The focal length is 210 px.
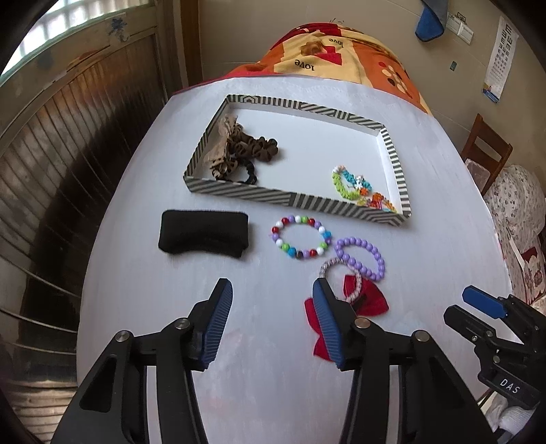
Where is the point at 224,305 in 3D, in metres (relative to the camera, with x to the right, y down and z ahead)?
(-0.025, 0.039, 0.099)

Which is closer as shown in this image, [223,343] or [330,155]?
[223,343]

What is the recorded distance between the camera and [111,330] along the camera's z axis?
18.1cm

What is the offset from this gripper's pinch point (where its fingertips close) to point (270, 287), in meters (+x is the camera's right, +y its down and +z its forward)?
(-0.002, 0.032, 0.104)

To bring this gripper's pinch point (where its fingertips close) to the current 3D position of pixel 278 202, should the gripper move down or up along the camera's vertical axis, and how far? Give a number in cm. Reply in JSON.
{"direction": "up", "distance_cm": 7.1}

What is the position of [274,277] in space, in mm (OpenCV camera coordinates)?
(2, 56, 241)

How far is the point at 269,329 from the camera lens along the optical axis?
0.21 metres

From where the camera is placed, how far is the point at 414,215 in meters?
0.31

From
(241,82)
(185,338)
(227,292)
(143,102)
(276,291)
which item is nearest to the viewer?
(185,338)

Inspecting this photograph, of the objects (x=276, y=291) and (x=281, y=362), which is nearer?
(x=281, y=362)

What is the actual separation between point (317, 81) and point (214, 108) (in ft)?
0.83

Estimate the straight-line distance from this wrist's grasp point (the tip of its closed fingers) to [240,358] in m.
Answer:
0.13

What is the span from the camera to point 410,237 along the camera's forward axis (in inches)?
11.28

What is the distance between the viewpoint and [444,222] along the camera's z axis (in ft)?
1.03

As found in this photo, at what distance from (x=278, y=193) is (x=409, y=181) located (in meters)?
0.28

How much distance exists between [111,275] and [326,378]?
0.977 feet

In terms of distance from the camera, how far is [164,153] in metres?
0.32

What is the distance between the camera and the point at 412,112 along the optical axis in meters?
0.42

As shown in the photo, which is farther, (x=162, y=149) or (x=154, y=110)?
(x=154, y=110)

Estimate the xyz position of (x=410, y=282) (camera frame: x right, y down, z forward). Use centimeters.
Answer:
(19.8, 7.7, 24.9)

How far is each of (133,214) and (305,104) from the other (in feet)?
1.20

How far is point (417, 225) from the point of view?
0.30 m

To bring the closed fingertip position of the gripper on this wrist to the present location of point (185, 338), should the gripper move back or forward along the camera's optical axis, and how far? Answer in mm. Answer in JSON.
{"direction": "back", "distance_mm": 62}

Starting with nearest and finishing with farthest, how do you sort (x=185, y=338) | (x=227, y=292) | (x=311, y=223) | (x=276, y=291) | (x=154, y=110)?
(x=185, y=338)
(x=227, y=292)
(x=276, y=291)
(x=311, y=223)
(x=154, y=110)

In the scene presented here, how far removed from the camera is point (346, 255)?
0.25m

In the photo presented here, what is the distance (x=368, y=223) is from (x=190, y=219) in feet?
0.81

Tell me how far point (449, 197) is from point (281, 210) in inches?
15.84
